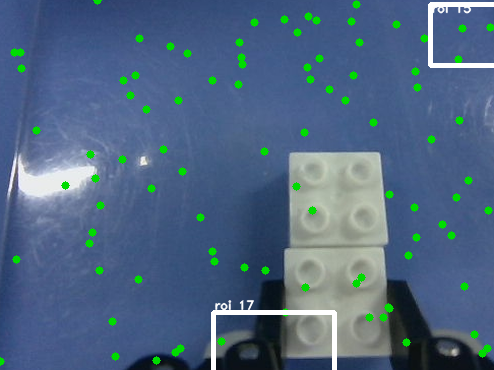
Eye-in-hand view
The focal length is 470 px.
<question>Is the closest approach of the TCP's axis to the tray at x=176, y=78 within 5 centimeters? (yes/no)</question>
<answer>No</answer>
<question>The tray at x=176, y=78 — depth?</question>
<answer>19.4 centimeters</answer>
